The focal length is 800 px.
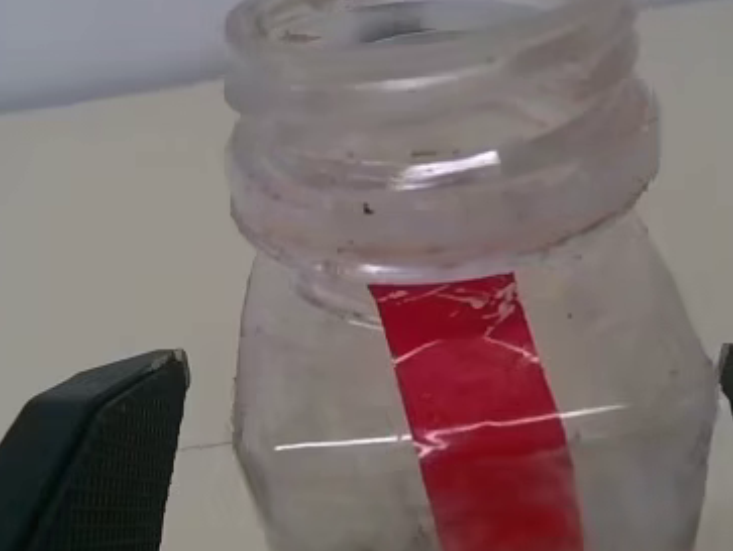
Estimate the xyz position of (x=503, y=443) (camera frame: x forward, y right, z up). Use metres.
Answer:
(0.078, 0.014, -0.017)

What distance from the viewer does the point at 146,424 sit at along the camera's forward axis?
0.086 metres

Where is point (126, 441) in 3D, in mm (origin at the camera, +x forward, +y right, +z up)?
(79, -24, -17)

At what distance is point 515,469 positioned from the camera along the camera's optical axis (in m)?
0.078

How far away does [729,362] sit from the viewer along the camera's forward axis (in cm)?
9.5

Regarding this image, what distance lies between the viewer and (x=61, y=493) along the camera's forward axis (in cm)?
6.5

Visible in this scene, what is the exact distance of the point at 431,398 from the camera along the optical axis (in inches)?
3.19

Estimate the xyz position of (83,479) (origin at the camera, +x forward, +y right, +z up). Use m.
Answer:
(0.069, -0.025, -0.018)

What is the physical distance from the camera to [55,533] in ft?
0.209

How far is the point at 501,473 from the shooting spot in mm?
78

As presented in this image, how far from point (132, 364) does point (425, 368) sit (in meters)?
0.035

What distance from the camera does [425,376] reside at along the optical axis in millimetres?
83

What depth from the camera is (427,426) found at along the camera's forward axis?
3.12 inches
